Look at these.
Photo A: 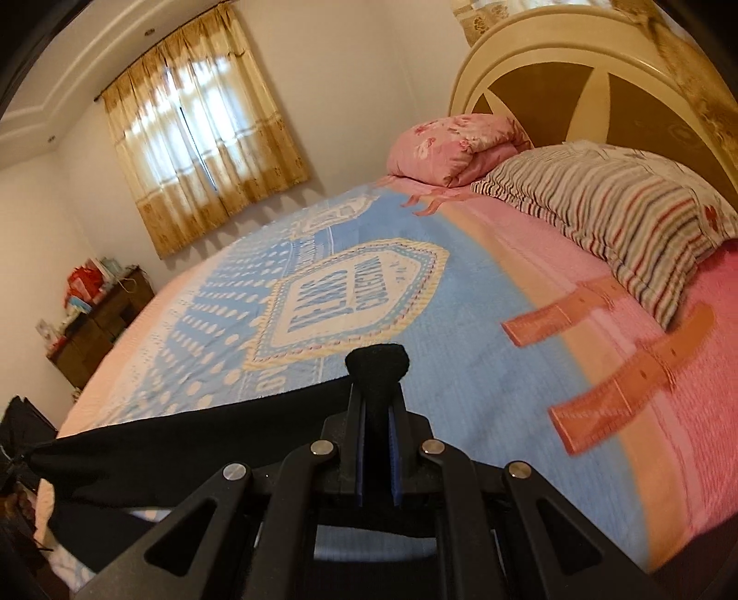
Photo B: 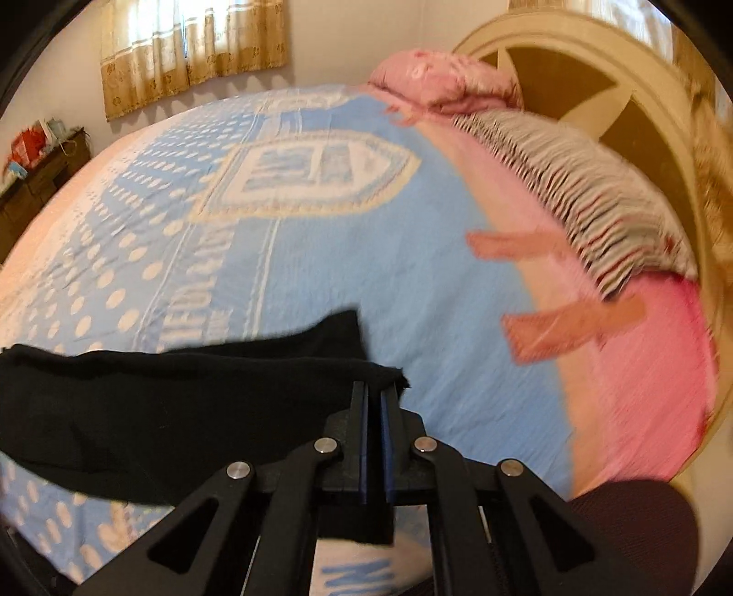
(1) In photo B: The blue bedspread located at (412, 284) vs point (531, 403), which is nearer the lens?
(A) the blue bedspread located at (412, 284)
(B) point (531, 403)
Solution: B
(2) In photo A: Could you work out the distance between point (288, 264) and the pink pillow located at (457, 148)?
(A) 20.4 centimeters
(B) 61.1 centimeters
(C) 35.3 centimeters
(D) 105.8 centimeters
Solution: B
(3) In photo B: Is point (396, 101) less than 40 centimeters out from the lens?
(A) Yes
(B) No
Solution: B
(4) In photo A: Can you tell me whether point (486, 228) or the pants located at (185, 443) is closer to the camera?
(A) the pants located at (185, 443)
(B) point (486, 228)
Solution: A
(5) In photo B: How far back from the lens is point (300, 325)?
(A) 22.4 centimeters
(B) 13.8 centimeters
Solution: A
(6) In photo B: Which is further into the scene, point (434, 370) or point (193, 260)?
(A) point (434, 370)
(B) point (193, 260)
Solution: B
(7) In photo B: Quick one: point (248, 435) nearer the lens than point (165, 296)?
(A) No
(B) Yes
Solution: B
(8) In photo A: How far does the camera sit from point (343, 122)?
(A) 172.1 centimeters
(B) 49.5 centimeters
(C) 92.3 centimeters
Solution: A
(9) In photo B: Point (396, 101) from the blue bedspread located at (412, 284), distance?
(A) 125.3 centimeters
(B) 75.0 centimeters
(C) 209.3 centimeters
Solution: B
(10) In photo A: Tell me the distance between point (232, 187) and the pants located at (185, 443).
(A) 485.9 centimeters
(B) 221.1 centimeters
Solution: B
